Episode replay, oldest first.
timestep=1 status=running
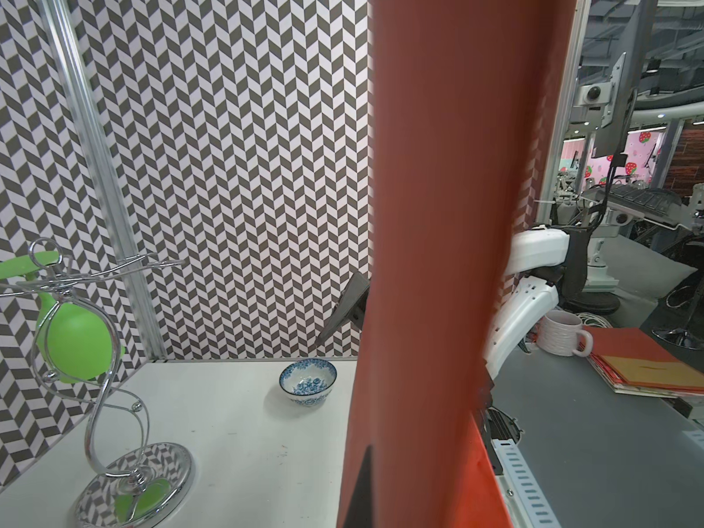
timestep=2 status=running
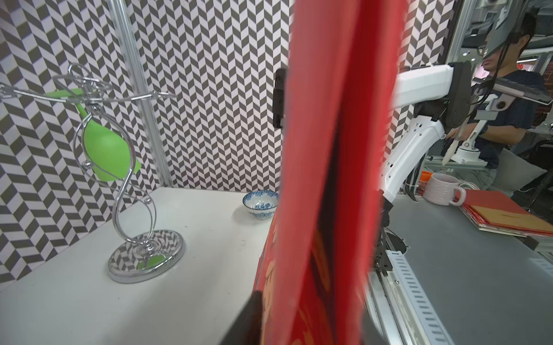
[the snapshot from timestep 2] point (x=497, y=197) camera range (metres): 0.715
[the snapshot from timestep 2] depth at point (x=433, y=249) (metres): 0.517
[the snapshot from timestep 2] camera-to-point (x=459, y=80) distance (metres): 0.367
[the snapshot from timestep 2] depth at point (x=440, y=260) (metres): 0.483
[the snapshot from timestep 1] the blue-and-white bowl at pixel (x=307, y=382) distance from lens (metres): 0.644
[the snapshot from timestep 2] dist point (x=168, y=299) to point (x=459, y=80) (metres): 0.683
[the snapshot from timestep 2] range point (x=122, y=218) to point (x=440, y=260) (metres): 0.890
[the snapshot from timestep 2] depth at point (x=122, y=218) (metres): 0.580
